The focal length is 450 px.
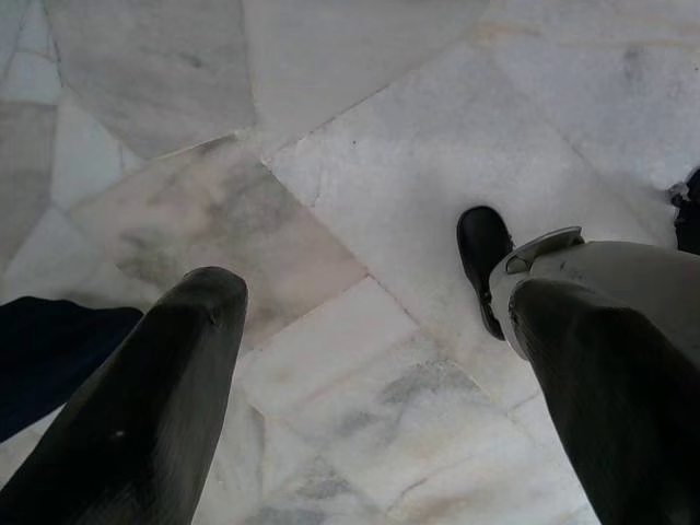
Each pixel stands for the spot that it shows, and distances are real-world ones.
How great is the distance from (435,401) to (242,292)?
2.074 ft

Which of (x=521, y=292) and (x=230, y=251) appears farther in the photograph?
(x=230, y=251)

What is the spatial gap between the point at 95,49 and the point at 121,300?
0.40m

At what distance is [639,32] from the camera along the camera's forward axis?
552 millimetres

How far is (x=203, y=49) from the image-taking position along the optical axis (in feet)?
2.10

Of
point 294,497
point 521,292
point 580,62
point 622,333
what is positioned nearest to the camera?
point 622,333

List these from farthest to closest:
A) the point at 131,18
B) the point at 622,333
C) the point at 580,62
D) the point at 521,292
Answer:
the point at 131,18 > the point at 580,62 > the point at 521,292 > the point at 622,333

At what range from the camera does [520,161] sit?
0.60m

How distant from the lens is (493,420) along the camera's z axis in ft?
2.19

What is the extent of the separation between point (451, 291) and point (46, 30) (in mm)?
737

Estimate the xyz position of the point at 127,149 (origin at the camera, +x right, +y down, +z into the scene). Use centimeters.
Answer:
(-35.2, -17.5, 68.8)

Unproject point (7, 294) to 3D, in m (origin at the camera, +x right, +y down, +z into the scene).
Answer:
(-0.619, 0.061, 0.787)

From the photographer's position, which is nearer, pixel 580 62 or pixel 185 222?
pixel 580 62

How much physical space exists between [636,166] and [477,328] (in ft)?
0.99

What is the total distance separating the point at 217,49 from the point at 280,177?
0.20m

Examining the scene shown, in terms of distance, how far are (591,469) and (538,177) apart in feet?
1.93

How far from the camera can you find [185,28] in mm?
639

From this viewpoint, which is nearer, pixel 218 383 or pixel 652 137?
pixel 218 383

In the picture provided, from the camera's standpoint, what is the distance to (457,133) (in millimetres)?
605

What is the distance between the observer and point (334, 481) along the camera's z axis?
0.73m

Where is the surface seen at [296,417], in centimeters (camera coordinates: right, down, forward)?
(-9.0, 25.6, 71.8)

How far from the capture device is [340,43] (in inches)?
23.79

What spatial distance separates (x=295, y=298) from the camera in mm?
680
